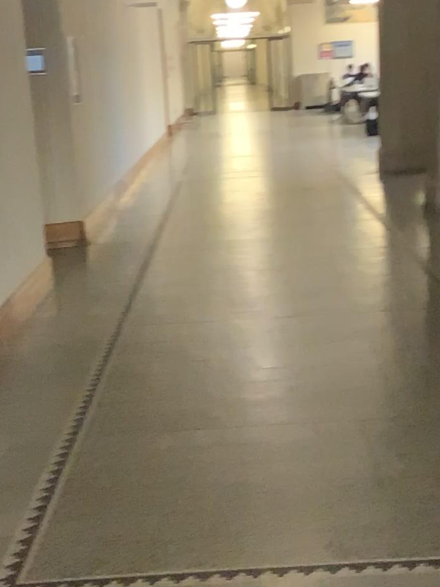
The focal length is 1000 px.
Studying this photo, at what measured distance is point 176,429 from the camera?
4298mm

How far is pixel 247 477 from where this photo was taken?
12.4 feet

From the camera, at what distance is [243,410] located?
4.46 m

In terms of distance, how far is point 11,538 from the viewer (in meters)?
3.40

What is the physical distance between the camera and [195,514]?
3.51 meters
